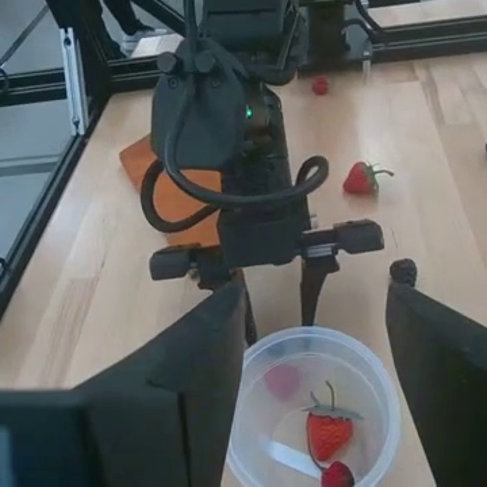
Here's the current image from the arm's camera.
Query: moving the gripper 0.3 meters forward: do the fingertips end up short of the strawberry at (329, 433)? True or false?
Result: false
Query: As seen in the picture, which way should the gripper move horizontally to make room between itself and the strawberry at (329, 433)?
Result: left
Query: Is the cup at (306, 402) situated within 0.12 meters of the tips of the gripper's fingers, straight-line? True or false?
Result: false
